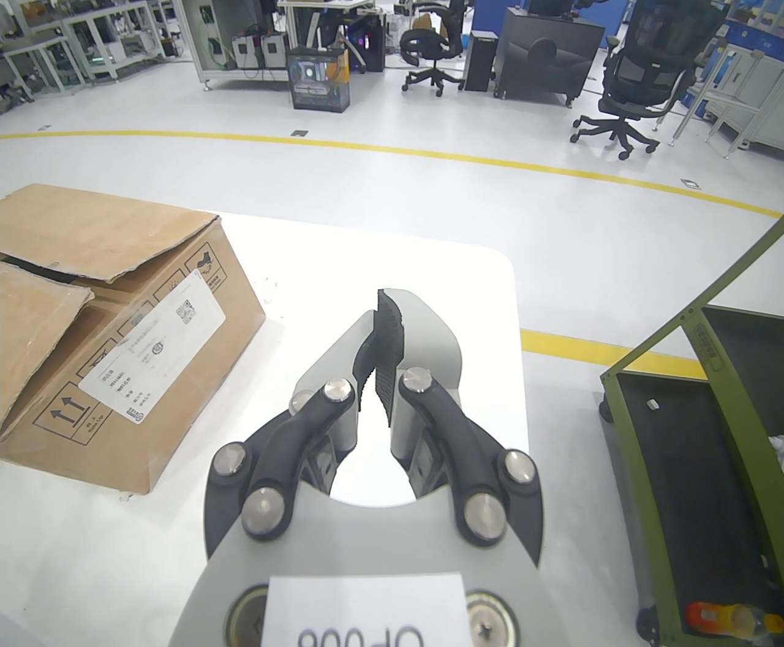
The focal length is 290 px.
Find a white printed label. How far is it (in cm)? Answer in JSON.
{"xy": [139, 369], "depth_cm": 24.0}
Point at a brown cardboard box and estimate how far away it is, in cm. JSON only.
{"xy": [90, 268], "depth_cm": 21.1}
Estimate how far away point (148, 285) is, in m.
0.23
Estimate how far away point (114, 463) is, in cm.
23.5
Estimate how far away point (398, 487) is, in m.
0.27
